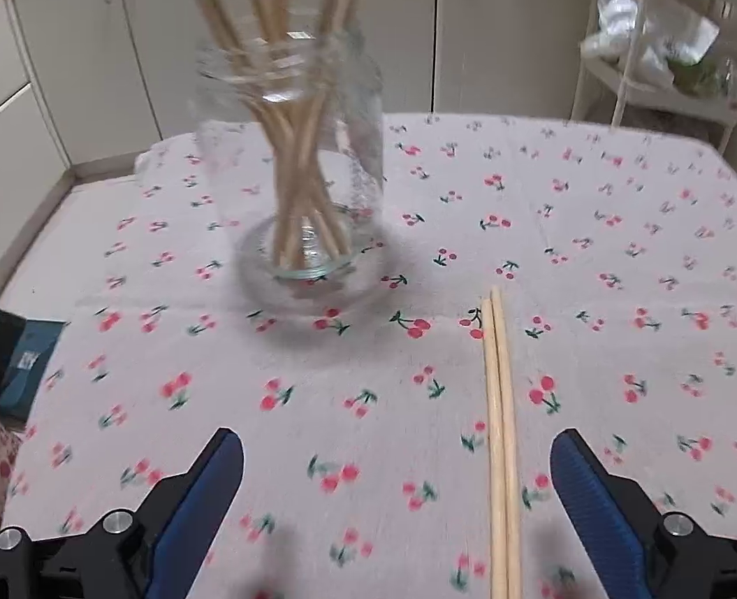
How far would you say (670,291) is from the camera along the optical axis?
19.9 cm

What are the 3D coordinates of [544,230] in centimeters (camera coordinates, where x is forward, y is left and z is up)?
(23.4, -10.2, 4.1)

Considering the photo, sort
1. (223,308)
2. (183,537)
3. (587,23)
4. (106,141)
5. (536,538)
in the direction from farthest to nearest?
(106,141)
(587,23)
(223,308)
(536,538)
(183,537)

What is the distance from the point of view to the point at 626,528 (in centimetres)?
6.4

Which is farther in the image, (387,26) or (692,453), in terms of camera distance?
(387,26)

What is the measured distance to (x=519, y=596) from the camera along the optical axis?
11.4 centimetres

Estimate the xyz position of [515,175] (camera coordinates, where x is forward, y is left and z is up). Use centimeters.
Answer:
(26.9, -9.8, 8.4)

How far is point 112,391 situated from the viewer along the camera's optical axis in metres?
0.175

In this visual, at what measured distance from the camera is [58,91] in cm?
90.2

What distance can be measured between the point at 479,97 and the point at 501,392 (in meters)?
0.975

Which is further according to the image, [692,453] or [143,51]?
[143,51]

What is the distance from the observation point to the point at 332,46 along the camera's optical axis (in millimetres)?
140

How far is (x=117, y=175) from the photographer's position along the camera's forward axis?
1.149 metres

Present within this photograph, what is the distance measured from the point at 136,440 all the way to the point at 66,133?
1.337 metres

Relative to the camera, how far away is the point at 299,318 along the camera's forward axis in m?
0.200

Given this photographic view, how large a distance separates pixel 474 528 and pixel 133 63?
121.4 centimetres

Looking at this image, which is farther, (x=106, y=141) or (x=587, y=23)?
(x=106, y=141)

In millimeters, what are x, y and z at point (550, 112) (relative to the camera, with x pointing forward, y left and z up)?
(943, -450, 478)

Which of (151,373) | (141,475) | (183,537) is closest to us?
(183,537)

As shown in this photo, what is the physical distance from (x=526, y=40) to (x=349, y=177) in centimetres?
90.6

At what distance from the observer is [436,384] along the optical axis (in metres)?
0.174

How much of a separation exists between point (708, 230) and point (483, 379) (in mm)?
215

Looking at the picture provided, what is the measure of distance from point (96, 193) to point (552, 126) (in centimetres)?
126.8
